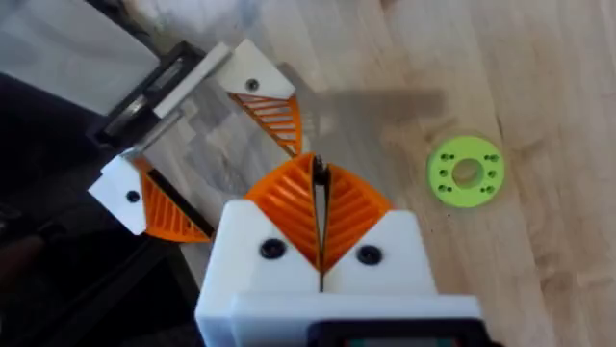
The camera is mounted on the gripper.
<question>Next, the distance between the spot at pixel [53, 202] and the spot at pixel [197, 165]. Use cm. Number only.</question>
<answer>121.3</answer>
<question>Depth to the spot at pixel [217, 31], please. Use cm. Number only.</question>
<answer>42.6</answer>
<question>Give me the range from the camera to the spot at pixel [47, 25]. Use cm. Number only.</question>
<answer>18.4</answer>
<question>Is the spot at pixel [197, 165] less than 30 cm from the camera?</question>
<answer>nope</answer>
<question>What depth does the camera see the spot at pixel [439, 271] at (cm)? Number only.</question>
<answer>47.0</answer>
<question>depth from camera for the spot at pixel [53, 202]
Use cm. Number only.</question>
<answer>133.2</answer>
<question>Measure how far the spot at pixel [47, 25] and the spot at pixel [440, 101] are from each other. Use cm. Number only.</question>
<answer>38.2</answer>
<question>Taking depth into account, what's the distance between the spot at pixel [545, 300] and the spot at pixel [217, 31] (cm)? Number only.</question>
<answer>54.9</answer>
